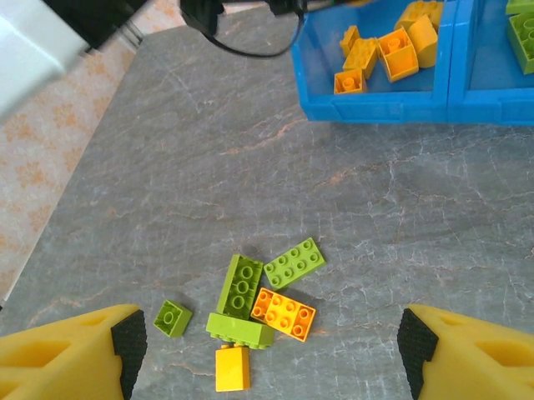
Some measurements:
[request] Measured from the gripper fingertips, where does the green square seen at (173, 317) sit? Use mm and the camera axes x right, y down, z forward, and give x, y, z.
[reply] [-112, 103, 281]
